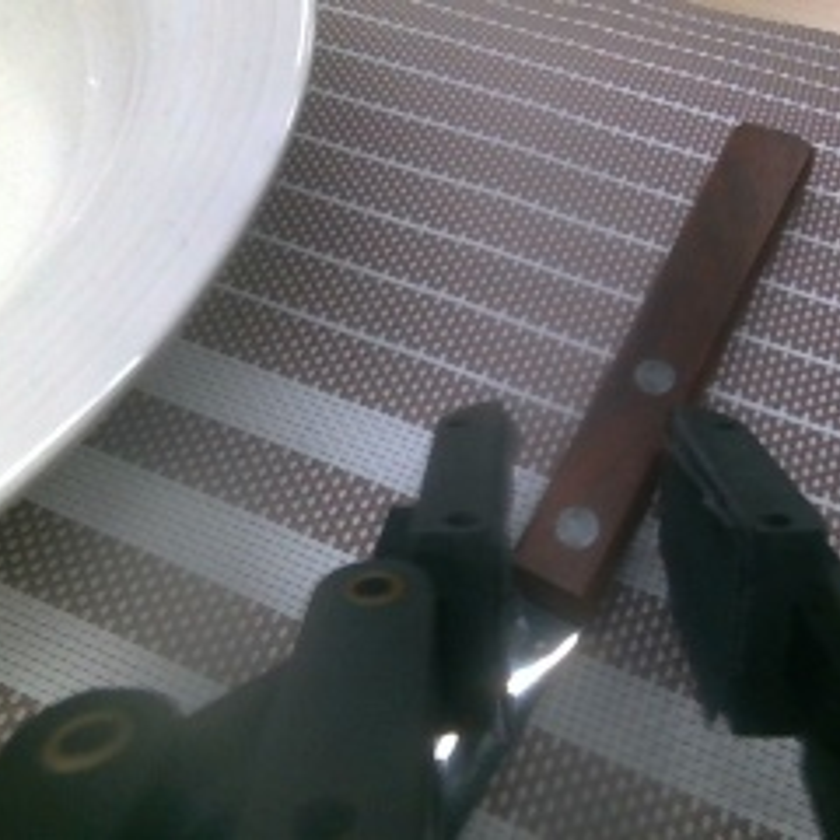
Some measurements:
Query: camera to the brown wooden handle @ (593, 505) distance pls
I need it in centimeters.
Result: around 9.9 cm
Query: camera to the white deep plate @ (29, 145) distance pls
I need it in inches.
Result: around 5.3 in
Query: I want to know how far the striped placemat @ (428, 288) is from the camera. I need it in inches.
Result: around 5.2 in
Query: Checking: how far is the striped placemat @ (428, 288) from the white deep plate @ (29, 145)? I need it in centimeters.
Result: around 7.6 cm
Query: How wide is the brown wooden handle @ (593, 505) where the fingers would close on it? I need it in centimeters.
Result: around 1.3 cm
